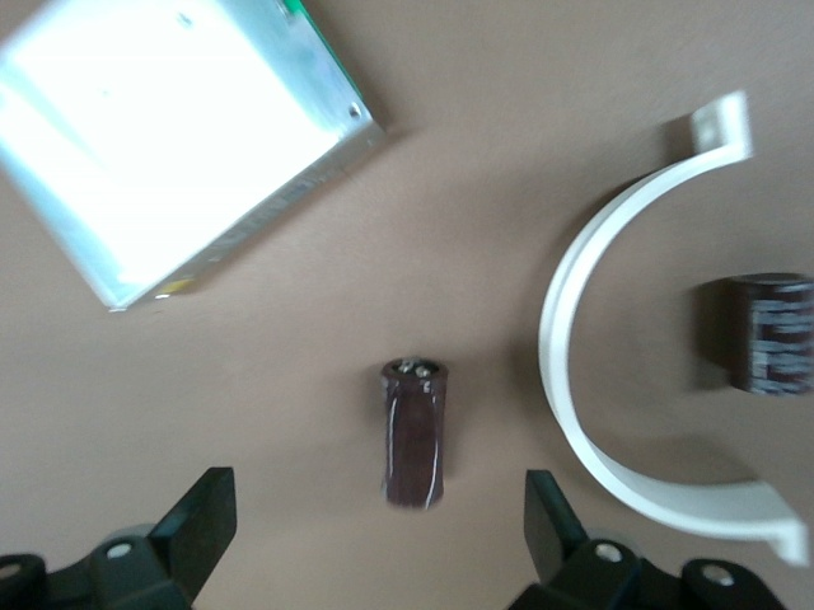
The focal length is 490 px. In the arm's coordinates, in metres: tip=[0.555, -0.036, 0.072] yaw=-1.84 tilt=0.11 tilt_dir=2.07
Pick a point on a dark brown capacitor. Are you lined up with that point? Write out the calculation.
Dark brown capacitor: at (416, 433)
Spot straight below the gripper: (396, 433)
Error right in the picture ~ 0.008 m
Error up in the picture ~ 0.000 m
Picture right, in the arm's axes = (cos(yaw), sin(yaw)) = (cos(-1.84), sin(-1.84)) = (-0.266, -0.964)
Picture up, in the arm's axes = (-sin(yaw), cos(yaw)) = (0.964, -0.266)
Move = error right * picture right + error up * picture up = 0.008 * (-0.266, -0.964) + 0.000 * (0.964, -0.266) = (-0.002, -0.008) m
Target = tip + move = (0.555, -0.036) + (-0.002, -0.008) = (0.553, -0.044) m
Distance to move = sqrt((-0.002)**2 + (-0.008)**2) = 0.008 m
Lined up (within 0.02 m)? 0.008 < 0.02, so yes
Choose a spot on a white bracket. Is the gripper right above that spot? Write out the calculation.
White bracket: at (556, 346)
Spot straight below the gripper: (396, 433)
Error right in the picture ~ 0.067 m
Error up in the picture ~ 0.039 m
Picture right, in the arm's axes = (cos(yaw), sin(yaw)) = (cos(-1.84), sin(-1.84)) = (-0.266, -0.964)
Picture up, in the arm's axes = (-sin(yaw), cos(yaw)) = (0.964, -0.266)
Move = error right * picture right + error up * picture up = 0.067 * (-0.266, -0.964) + 0.039 * (0.964, -0.266) = (0.020, -0.075) m
Target = tip + move = (0.555, -0.036) + (0.020, -0.075) = (0.575, -0.111) m
Distance to move = sqrt(0.020**2 + (-0.075)**2) = 0.078 m
Lined up (within 0.02 m)? 0.078 >= 0.02, so no
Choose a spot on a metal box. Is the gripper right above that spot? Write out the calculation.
Metal box: at (167, 141)
Spot straight below the gripper: (396, 433)
Error right in the picture ~ -0.083 m
Error up in the picture ~ 0.122 m
Picture right, in the arm's axes = (cos(yaw), sin(yaw)) = (cos(-1.84), sin(-1.84)) = (-0.266, -0.964)
Picture up, in the arm's axes = (-sin(yaw), cos(yaw)) = (0.964, -0.266)
Move = error right * picture right + error up * picture up = -0.083 * (-0.266, -0.964) + 0.122 * (0.964, -0.266) = (0.140, 0.048) m
Target = tip + move = (0.555, -0.036) + (0.140, 0.048) = (0.695, 0.012) m
Distance to move = sqrt(0.140**2 + 0.048**2) = 0.148 m
Lined up (within 0.02 m)? 0.148 >= 0.02, so no
